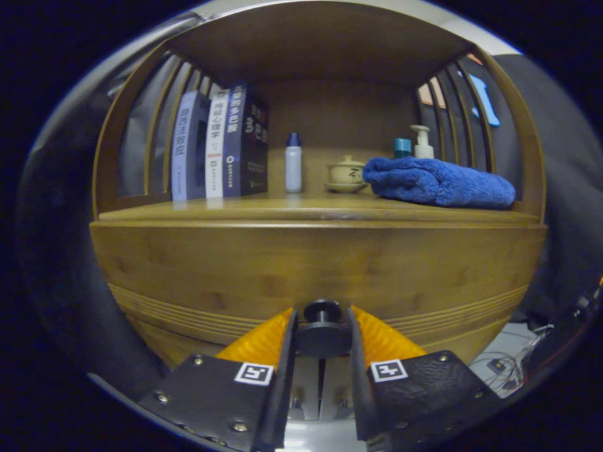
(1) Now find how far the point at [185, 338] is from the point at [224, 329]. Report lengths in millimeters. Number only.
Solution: 58
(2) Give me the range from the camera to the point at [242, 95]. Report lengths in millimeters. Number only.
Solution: 290
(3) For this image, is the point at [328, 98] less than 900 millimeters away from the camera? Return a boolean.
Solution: True
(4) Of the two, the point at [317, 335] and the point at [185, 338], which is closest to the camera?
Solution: point at [317, 335]
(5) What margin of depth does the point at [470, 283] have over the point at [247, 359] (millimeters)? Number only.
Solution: 49
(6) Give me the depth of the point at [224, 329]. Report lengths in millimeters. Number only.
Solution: 144
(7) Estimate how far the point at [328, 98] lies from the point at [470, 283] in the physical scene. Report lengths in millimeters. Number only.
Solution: 534
